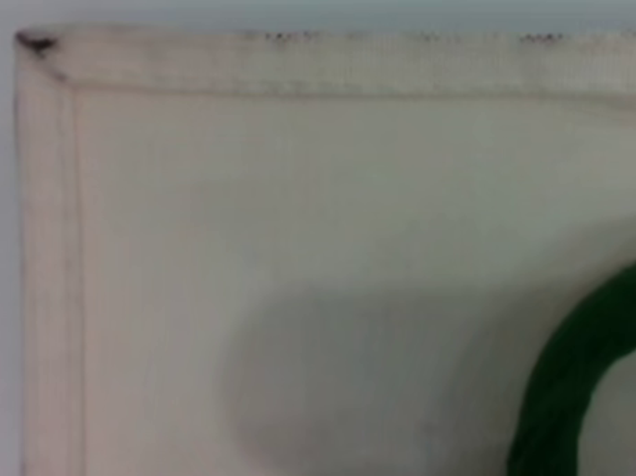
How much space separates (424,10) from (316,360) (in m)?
0.10

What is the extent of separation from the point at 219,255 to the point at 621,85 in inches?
4.33

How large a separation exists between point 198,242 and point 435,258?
6.1cm

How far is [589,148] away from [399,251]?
0.06 m

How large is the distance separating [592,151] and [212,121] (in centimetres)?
9.7

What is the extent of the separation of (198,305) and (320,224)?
0.125 feet

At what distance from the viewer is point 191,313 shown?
221 mm

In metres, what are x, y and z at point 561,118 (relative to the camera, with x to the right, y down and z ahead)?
(0.062, -0.030, 0.212)

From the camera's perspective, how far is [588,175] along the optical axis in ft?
0.70

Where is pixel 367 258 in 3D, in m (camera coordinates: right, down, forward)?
(0.013, 0.005, 0.216)

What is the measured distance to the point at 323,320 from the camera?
21.8 cm

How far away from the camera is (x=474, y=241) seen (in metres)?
0.21

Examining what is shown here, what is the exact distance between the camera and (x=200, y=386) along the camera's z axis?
0.22 metres

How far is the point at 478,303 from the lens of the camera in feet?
0.70

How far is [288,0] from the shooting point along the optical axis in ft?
0.72

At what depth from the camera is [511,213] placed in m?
0.21

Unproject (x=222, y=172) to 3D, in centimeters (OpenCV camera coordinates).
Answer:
(-2.5, -1.7, 21.9)

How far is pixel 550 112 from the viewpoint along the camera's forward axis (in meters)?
0.21
